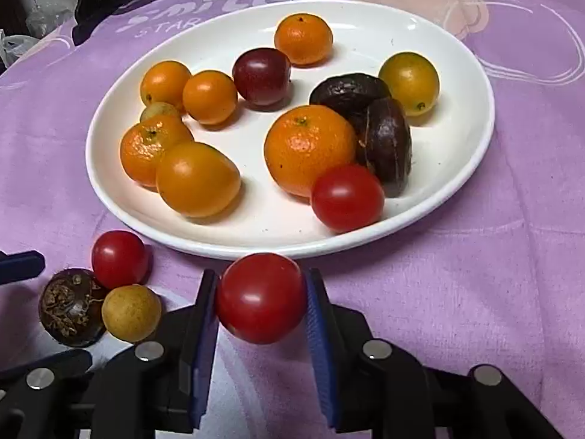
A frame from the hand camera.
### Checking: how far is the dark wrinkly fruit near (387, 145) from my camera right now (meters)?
0.155

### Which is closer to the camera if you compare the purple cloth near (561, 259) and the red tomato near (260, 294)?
red tomato

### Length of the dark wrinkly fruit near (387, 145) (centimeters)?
4.6

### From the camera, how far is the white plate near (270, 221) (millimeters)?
182

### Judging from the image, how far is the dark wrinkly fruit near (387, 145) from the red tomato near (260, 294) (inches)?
3.5

